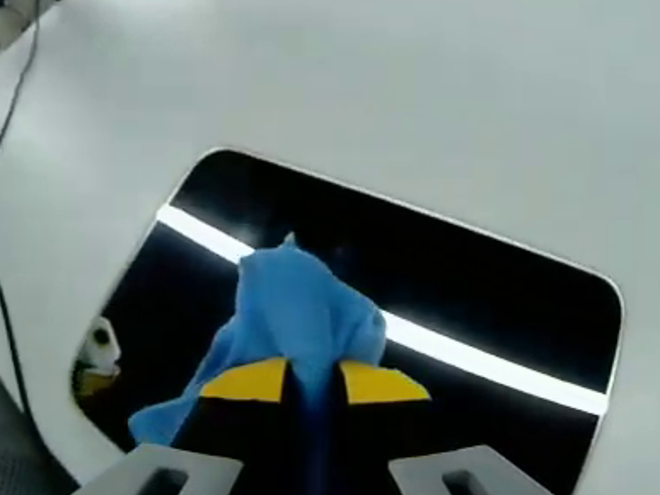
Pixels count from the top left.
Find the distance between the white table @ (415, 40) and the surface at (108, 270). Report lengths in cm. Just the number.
23.7
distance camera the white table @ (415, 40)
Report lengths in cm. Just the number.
20.8
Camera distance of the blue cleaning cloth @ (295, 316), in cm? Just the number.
11.6
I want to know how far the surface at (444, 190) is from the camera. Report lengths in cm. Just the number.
16.3
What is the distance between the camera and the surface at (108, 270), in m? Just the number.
0.164
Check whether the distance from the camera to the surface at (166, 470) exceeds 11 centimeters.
No
